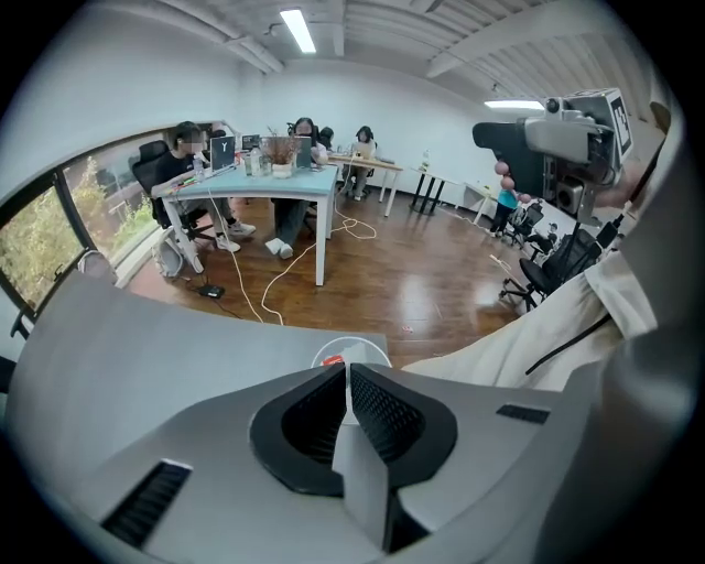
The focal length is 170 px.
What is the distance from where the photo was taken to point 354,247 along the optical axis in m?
1.707

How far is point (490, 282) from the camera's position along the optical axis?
5.605 ft

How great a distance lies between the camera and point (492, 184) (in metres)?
3.134

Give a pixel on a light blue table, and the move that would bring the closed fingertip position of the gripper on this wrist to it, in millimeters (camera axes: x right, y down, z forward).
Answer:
(275,177), offset (-425, -640, 709)

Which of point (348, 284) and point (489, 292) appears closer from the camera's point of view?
point (348, 284)

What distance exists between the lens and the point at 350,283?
1341 millimetres

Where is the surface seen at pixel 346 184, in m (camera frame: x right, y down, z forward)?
(-0.046, -1.735, 2.763)

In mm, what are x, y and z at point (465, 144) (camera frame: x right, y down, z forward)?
(2579, -3009, 2618)

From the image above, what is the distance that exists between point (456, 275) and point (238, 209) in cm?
291.6

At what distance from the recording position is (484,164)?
284.6 centimetres

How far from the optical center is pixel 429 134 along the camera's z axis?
8.450 ft

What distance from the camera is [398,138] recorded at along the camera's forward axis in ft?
8.733

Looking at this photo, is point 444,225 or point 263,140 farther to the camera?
point 444,225

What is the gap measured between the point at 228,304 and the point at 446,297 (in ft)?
5.859

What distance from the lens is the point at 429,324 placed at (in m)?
1.167

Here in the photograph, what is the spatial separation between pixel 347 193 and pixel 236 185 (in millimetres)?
2544

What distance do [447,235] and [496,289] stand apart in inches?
45.26

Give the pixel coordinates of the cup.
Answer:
(354, 354)

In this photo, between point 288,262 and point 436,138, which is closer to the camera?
point 288,262
